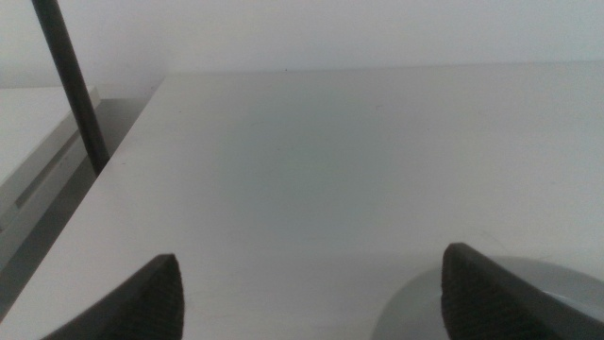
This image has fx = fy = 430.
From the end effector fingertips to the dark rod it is 39.0 centimeters.
